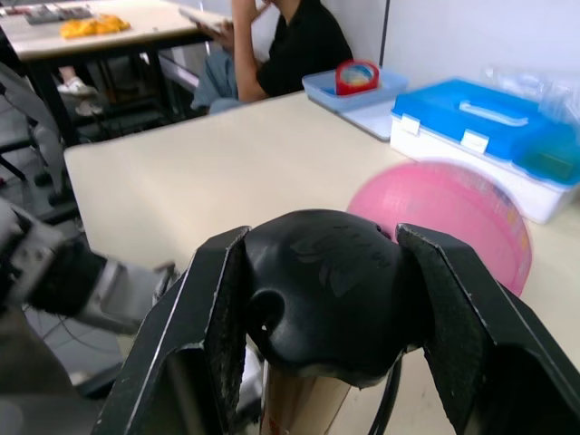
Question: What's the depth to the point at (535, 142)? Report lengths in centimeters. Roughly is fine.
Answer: Approximately 51 cm.

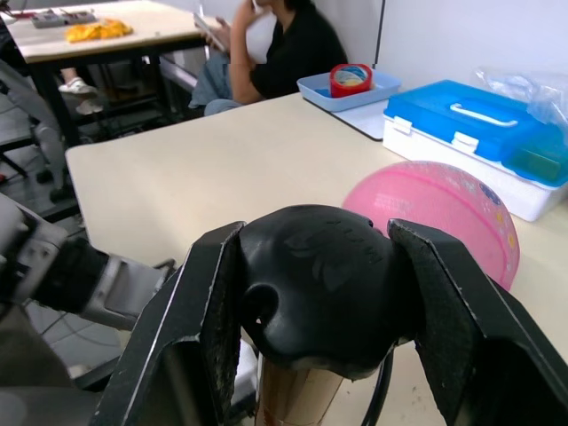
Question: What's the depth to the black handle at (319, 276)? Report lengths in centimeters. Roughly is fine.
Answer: Approximately 7 cm.

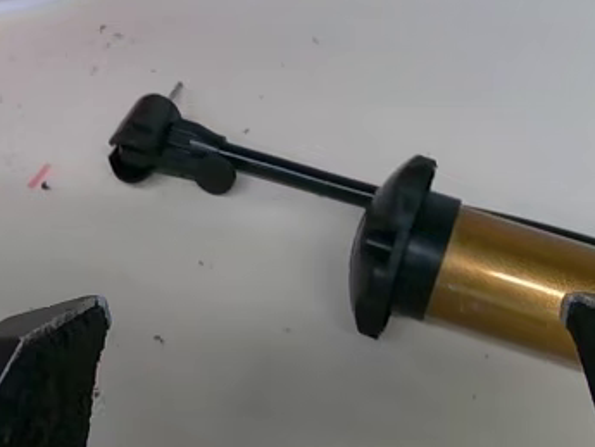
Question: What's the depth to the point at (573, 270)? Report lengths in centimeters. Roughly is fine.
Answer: Approximately 16 cm.

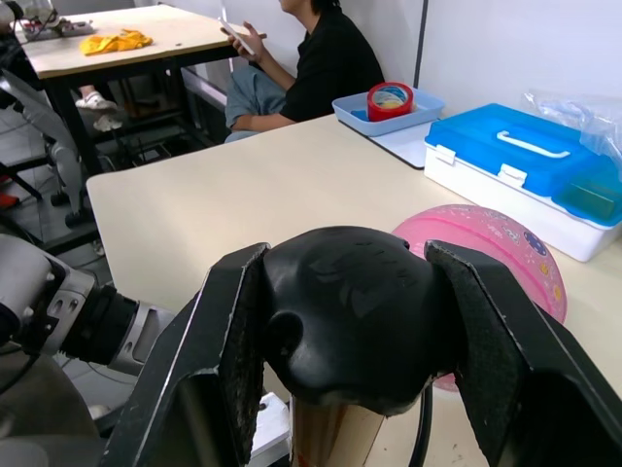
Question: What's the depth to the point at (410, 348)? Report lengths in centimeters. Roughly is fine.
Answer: Approximately 7 cm.

